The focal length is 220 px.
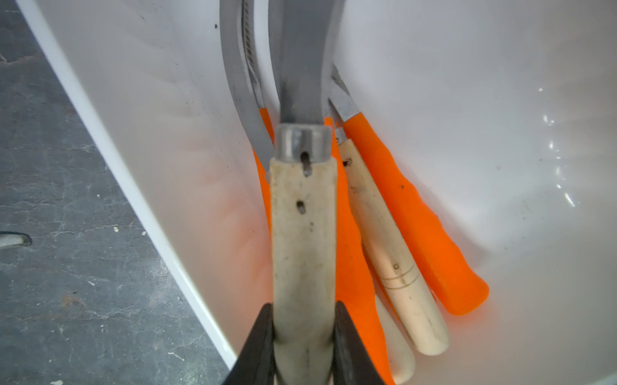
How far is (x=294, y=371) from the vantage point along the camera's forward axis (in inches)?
2.61

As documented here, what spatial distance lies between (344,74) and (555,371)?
19.3 centimetres

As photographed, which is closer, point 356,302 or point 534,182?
point 356,302

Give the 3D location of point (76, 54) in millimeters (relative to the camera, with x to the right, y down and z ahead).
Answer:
(-91, -52, 86)

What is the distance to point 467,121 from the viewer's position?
0.147 m

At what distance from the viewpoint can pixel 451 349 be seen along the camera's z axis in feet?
0.454

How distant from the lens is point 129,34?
0.116 metres

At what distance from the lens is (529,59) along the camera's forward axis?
0.450 ft

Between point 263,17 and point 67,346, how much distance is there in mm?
301

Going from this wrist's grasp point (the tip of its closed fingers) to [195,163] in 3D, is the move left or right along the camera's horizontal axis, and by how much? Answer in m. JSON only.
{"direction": "left", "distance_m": 0.064}

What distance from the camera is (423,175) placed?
0.510 ft

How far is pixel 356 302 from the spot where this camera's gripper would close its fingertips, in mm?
28

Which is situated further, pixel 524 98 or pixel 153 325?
pixel 153 325

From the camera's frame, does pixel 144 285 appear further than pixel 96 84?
Yes

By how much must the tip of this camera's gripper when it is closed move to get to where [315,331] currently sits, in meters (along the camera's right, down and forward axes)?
(0.003, -0.010, -0.028)

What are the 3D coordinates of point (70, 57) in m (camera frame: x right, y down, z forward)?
(-0.091, -0.049, 0.084)

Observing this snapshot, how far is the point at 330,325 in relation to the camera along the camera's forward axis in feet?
0.226

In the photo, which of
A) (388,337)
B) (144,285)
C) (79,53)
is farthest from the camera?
(144,285)

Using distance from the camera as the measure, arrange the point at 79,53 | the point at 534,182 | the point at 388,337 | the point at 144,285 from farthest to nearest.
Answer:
the point at 144,285 > the point at 534,182 > the point at 388,337 > the point at 79,53

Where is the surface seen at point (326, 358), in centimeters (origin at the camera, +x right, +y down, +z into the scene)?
(0.7, 4.7, 6.6)

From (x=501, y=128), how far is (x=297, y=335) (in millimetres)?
179

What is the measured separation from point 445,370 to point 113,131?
0.692 feet

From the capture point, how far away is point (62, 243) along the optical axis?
0.175m

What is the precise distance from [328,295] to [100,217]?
198 mm

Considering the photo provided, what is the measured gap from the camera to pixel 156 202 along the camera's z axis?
95mm

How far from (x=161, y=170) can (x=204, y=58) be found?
0.271 feet

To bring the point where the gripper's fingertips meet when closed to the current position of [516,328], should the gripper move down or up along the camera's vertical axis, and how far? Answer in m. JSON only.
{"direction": "down", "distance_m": 0.027}
